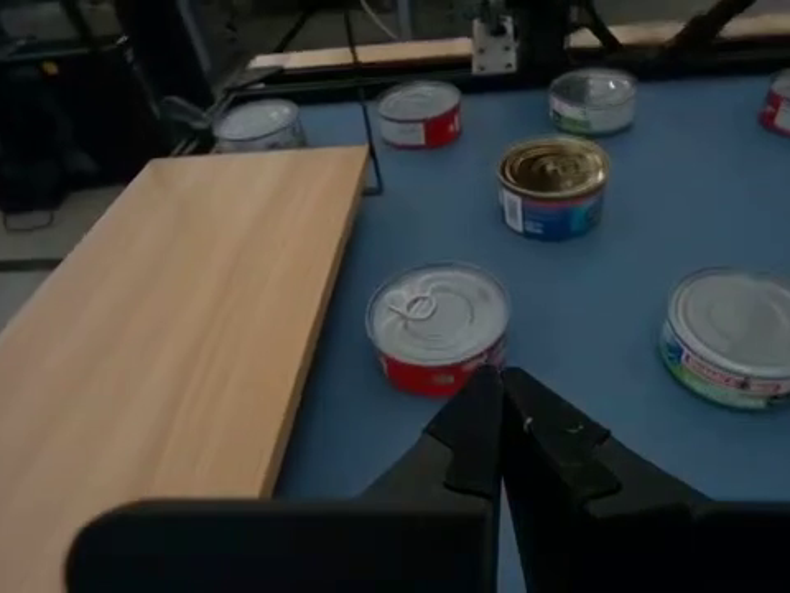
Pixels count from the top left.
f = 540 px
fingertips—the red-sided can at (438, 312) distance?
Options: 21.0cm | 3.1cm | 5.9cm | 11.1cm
21.0cm
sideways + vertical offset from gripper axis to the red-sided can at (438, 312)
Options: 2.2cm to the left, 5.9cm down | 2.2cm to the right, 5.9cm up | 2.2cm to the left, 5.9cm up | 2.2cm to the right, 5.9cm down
2.2cm to the left, 5.9cm down
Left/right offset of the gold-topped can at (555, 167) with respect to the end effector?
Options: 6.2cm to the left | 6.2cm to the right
6.2cm to the right
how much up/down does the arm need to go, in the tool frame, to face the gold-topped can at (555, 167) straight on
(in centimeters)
1.3cm up
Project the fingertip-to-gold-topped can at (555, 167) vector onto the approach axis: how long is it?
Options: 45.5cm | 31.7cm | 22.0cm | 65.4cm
31.7cm
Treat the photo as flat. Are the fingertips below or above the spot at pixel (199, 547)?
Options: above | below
above
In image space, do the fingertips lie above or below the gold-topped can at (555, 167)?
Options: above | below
below
